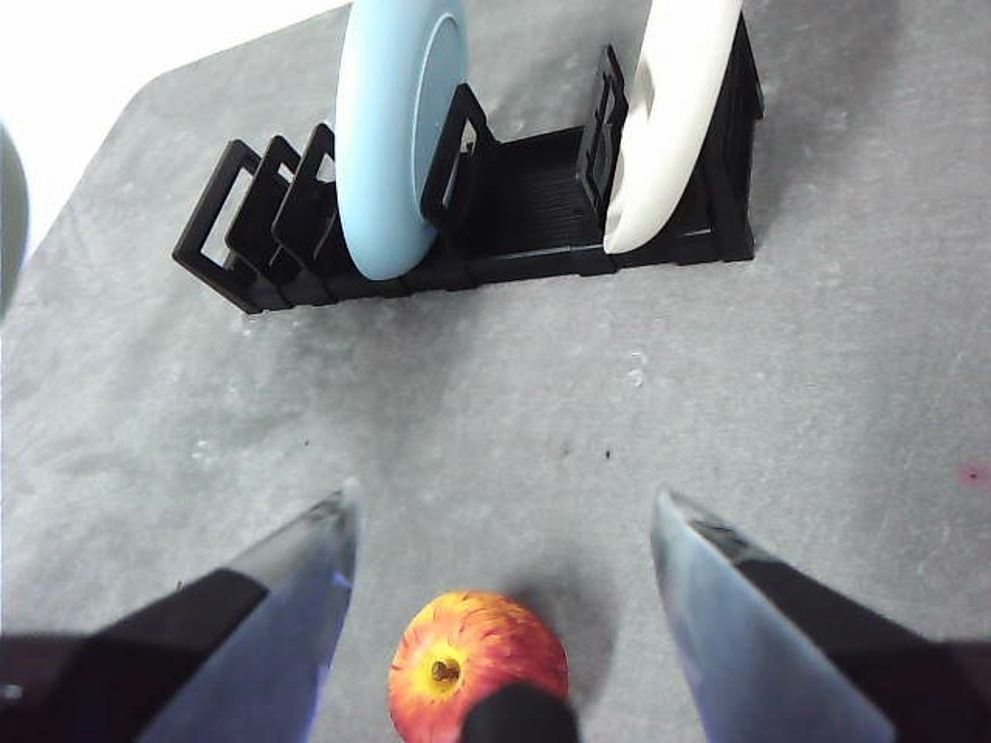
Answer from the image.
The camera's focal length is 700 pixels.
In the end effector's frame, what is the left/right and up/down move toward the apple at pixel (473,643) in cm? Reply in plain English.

Needs 1.4 cm left and 13.1 cm down to point at the apple at pixel (473,643).

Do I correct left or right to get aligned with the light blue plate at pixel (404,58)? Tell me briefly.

Left, I think.

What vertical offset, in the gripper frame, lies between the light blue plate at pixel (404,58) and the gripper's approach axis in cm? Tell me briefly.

Approximately 9.1 cm up.

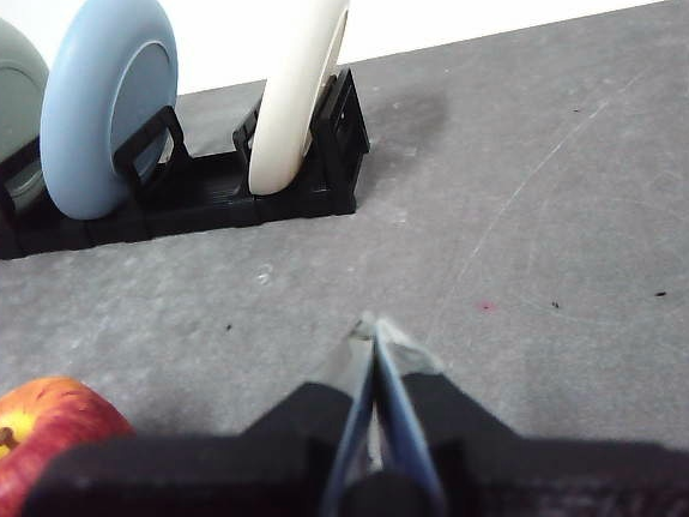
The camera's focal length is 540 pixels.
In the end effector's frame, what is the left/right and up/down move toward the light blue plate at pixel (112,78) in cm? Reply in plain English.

Needs 18.7 cm left and 3.2 cm up to point at the light blue plate at pixel (112,78).

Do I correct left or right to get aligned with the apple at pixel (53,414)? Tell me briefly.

Left, I think.

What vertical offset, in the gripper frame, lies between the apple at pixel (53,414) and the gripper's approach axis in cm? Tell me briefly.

Approximately 7.5 cm down.

